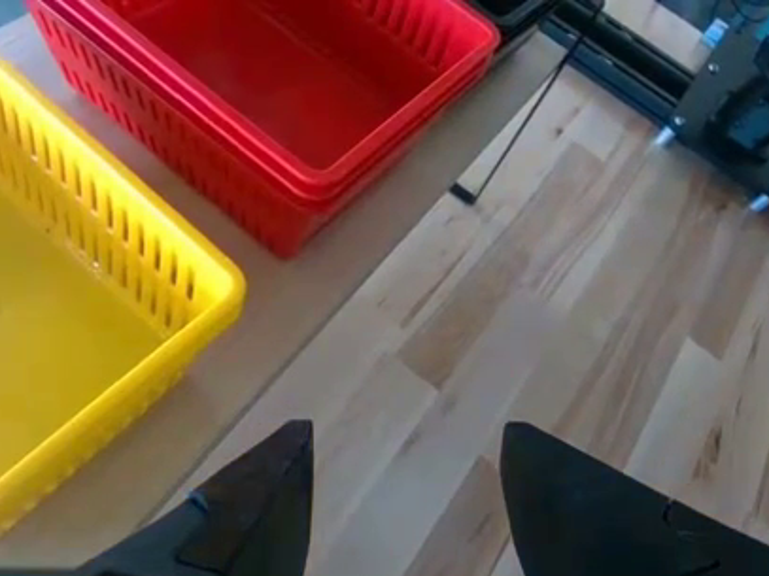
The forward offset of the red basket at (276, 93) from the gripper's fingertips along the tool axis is 8 in.
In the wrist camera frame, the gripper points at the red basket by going up.
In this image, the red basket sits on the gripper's left.
